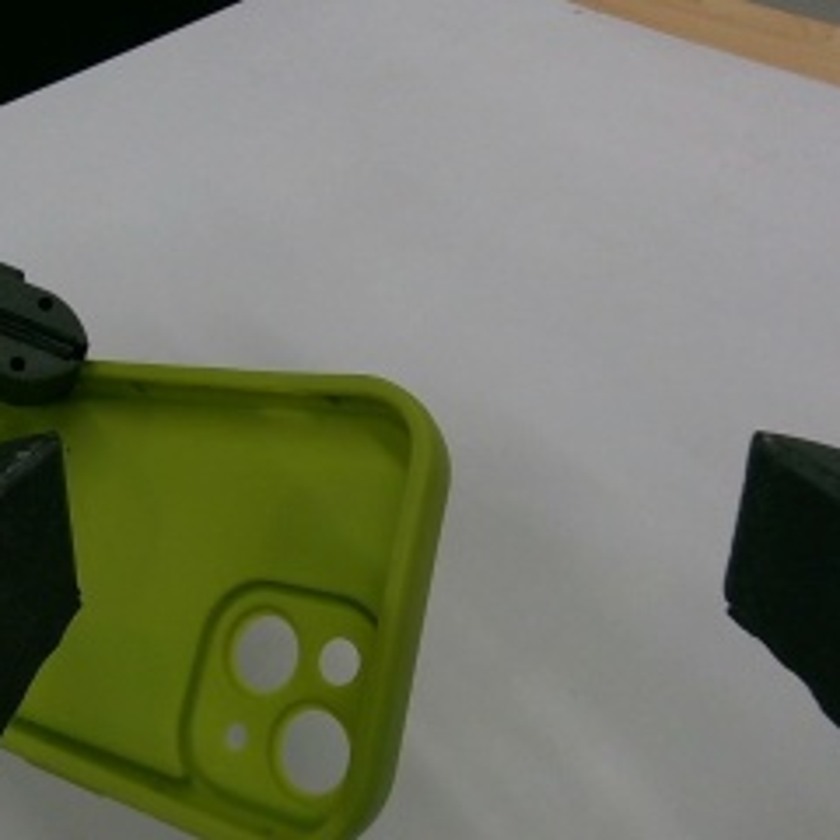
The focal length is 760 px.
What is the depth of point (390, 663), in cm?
11.3
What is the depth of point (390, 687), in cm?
11.2
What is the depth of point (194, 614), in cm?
13.7
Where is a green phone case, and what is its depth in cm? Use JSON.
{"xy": [215, 708], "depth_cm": 13.0}
